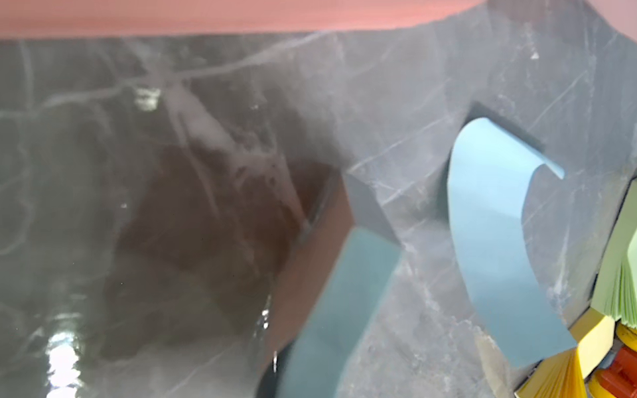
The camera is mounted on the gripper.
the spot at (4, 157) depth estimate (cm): 6.9
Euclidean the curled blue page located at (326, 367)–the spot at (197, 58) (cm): 5.4
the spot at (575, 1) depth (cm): 13.8
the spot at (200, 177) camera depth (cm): 9.1
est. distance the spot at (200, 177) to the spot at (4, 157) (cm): 3.4
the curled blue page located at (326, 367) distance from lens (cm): 6.6
